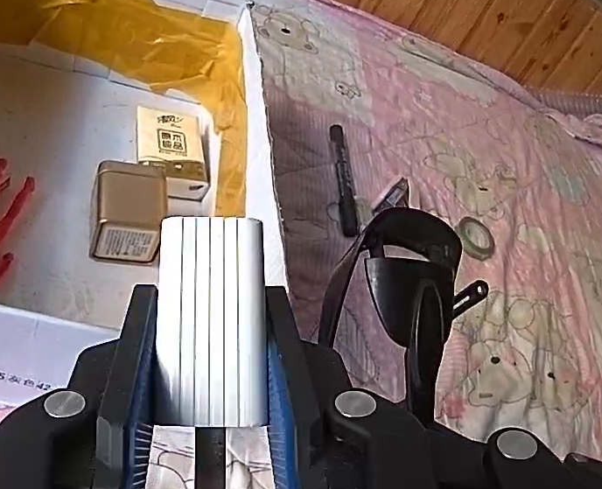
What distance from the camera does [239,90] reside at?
37.6 centimetres

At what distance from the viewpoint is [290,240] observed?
1.419 ft

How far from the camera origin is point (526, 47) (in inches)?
30.58

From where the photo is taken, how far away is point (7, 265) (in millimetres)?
304

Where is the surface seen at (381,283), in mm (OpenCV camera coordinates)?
(25, 12, 162)

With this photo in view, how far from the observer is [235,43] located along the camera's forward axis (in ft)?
1.332

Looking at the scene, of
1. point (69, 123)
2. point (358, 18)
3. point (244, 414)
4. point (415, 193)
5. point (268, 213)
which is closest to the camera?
point (244, 414)

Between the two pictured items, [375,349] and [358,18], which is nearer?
[375,349]

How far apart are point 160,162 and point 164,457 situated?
0.690 feet

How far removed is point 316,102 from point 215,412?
1.651 ft

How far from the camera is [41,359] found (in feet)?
0.699

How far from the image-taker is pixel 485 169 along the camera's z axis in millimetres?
642

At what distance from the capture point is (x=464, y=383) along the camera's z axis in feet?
1.406

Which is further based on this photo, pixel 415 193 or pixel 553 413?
pixel 415 193

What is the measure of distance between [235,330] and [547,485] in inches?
2.41

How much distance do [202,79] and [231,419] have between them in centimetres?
40.6

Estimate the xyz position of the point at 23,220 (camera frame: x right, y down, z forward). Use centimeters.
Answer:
(-18.7, -1.3, 33.1)

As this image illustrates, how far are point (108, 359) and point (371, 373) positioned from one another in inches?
12.65

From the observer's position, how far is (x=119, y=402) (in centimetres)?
8.0

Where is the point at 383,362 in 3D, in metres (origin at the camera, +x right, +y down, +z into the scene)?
(0.065, 0.091, 0.404)

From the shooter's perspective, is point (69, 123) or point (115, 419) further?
point (69, 123)

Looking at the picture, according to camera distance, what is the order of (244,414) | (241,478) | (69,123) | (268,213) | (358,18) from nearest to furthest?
(244,414), (268,213), (241,478), (69,123), (358,18)

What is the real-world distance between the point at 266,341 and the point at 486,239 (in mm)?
496
